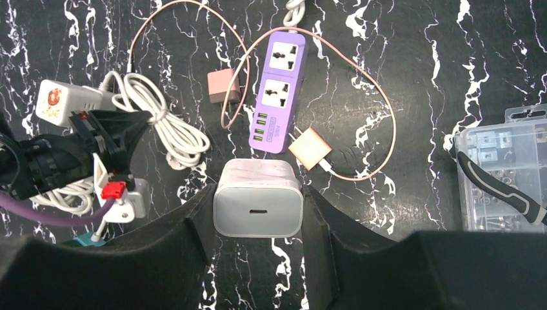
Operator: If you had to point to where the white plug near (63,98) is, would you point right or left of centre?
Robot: Left
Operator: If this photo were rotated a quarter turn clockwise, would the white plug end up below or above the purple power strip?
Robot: Above
